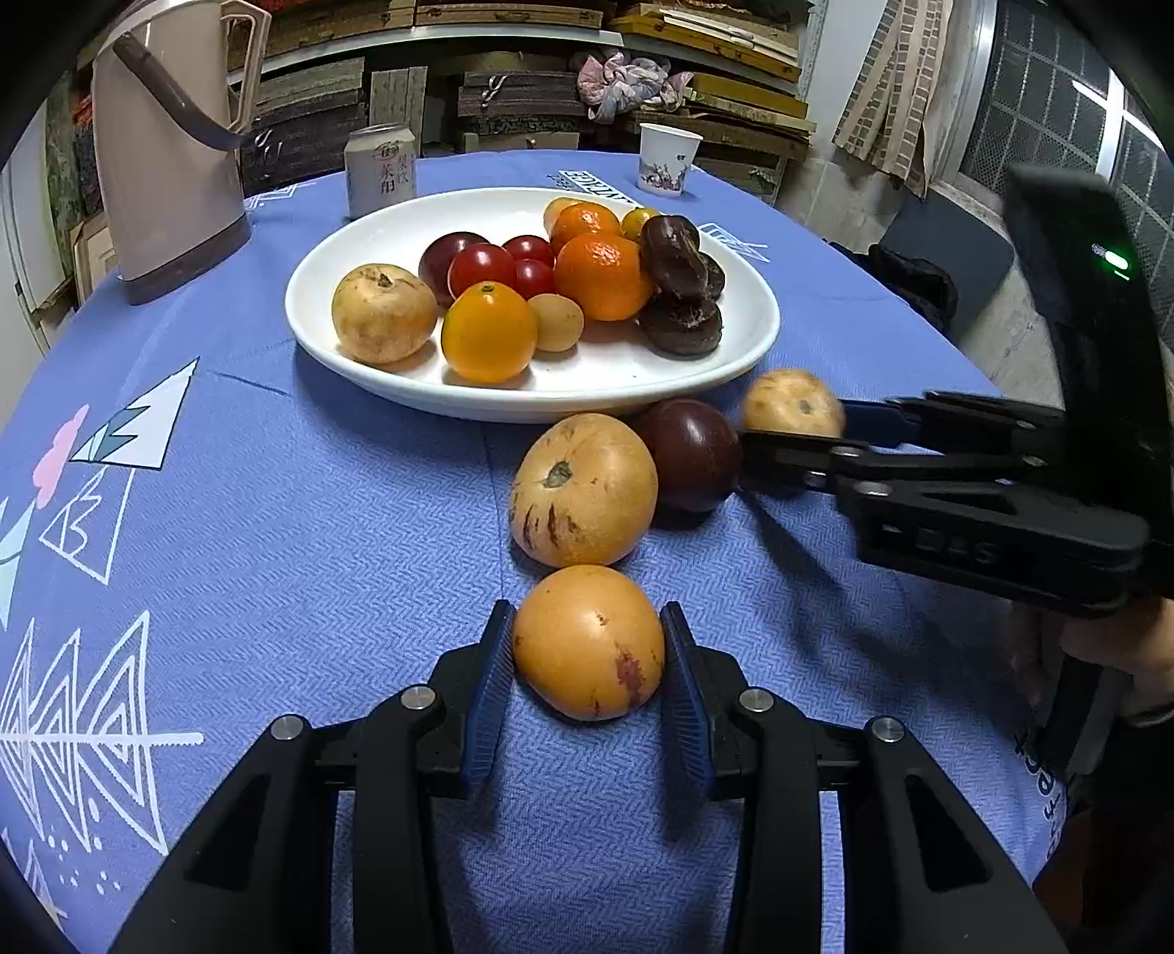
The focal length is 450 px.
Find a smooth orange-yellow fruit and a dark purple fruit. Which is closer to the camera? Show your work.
Smooth orange-yellow fruit: at (589, 641), depth ≈ 9.9 cm
Dark purple fruit: at (694, 453), depth ≈ 13.3 cm
Depths: 9.9 < 13.3
Answer: smooth orange-yellow fruit
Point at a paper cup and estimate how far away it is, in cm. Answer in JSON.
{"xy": [668, 158], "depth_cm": 39.0}
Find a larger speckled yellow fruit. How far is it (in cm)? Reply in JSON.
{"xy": [584, 490], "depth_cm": 12.0}
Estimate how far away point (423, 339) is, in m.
0.168
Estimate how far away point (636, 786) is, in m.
0.103
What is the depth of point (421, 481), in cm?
15.3
